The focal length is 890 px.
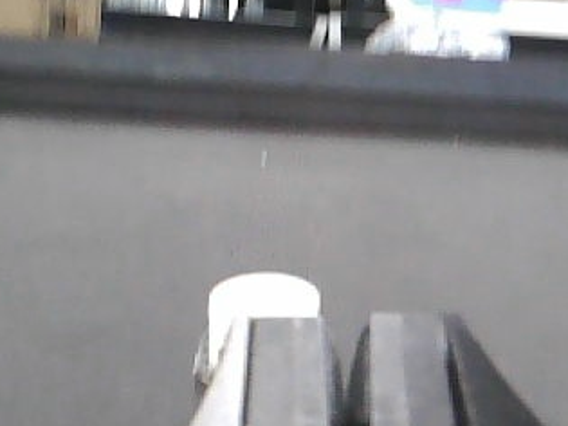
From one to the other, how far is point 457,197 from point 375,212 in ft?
0.253

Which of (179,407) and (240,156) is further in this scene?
(240,156)

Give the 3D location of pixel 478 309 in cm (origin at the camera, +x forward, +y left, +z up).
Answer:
(53.1, -11.6, -5.7)

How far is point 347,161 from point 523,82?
0.260m

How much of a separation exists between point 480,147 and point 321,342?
760 millimetres

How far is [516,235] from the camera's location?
63.3 centimetres

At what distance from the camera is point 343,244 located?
60.1 centimetres

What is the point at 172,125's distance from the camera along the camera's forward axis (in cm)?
84.2

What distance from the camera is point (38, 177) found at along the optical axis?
0.694 m

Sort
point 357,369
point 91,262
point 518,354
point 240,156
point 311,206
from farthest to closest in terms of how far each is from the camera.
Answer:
point 240,156, point 311,206, point 91,262, point 518,354, point 357,369

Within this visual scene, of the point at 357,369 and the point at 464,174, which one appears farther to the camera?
the point at 464,174

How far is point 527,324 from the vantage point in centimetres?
51.5

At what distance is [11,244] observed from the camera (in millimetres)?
580

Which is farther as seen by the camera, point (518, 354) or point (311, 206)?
point (311, 206)

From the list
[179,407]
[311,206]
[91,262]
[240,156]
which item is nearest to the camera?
[179,407]

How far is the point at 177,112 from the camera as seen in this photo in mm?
895

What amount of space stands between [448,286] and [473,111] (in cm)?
39.9

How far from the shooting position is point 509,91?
0.907 m

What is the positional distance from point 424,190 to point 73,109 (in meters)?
0.374

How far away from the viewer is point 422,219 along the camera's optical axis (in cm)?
65.1

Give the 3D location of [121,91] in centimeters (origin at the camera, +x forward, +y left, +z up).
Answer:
(91.1, 16.4, 12.4)

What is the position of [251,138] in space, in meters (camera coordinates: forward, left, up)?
(0.803, 0.029, 0.068)

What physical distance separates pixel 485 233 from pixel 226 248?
0.618 ft
